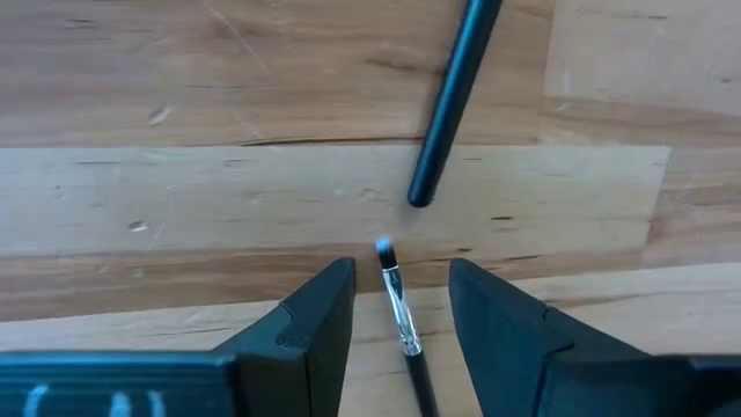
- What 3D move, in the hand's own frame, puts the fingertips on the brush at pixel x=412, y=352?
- 0.2 cm to the right; 2.3 cm down; 0.4 cm back
